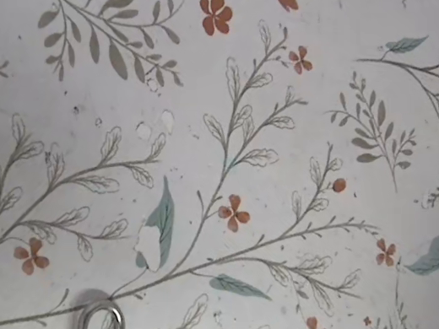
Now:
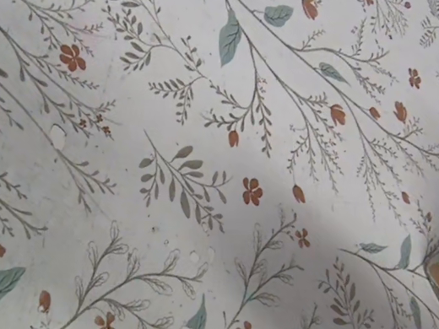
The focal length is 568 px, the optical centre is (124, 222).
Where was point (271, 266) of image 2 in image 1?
[258, 111]
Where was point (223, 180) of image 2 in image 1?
[169, 10]
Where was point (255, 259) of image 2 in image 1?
[234, 108]
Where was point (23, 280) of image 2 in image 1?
out of view
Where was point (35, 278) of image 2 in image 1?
out of view
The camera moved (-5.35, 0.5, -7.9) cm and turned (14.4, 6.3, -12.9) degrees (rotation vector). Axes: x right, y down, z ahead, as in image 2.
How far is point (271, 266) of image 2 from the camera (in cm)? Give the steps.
In image 1: (258, 111)
Lens distortion: small, but non-square pixels can throw off triangulation
Depth: about 33.1 cm
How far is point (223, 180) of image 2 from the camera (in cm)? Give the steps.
In image 1: (169, 10)
Lens distortion: small, but non-square pixels can throw off triangulation
Depth: about 32.6 cm
